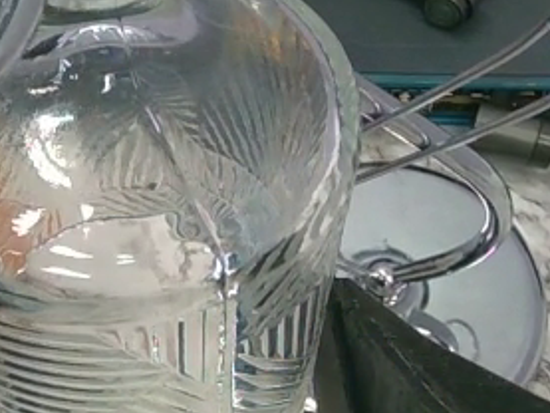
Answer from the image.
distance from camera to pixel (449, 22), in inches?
15.8 inches
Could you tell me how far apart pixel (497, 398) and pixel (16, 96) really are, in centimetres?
6.6 centimetres
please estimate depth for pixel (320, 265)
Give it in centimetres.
10.7 centimetres
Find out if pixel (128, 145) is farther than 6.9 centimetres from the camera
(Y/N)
Y
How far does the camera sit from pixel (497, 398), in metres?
0.092 metres
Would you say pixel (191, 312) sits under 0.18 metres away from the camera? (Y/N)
Y
